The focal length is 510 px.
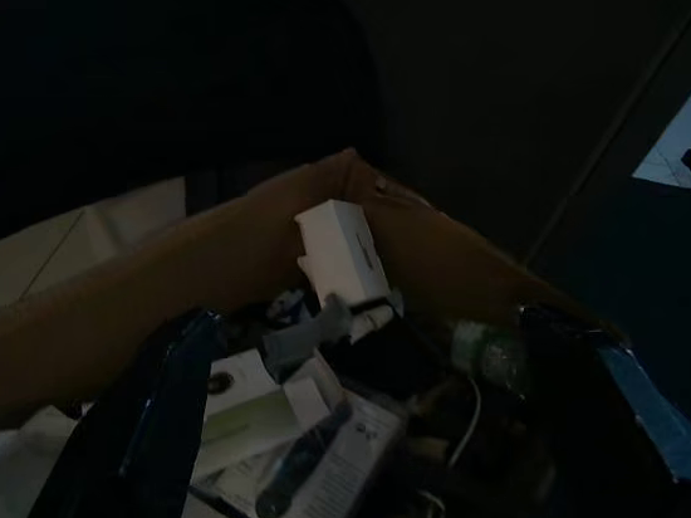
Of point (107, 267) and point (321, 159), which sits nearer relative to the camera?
point (107, 267)

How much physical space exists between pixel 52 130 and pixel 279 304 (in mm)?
248

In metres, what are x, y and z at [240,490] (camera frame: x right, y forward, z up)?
(-0.072, 0.351, -0.159)

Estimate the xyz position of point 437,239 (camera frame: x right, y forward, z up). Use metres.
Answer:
(0.086, 0.484, 0.018)

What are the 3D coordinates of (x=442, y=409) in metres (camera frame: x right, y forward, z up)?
(0.082, 0.434, -0.126)

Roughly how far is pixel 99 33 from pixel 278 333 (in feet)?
0.923

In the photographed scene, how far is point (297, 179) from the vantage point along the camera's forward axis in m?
0.476

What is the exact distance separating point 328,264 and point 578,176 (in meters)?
0.376

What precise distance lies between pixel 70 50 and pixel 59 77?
2.2 centimetres

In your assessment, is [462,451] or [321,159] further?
[321,159]

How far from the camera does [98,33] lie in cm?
39.3

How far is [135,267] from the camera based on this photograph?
370 mm

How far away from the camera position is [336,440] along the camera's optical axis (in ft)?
1.246

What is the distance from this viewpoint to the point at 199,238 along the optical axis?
408 millimetres

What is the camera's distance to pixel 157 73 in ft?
1.385

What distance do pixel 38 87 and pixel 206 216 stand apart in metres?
0.156

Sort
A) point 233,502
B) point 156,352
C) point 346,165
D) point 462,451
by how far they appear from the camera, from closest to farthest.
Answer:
1. point 156,352
2. point 233,502
3. point 462,451
4. point 346,165

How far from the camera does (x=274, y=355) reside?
428mm

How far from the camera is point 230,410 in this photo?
1.225ft

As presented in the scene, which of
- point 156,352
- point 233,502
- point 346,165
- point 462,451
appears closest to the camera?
point 156,352

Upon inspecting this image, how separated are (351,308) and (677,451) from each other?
423 mm

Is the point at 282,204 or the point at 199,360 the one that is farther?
the point at 282,204

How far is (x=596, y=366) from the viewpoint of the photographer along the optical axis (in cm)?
8.1
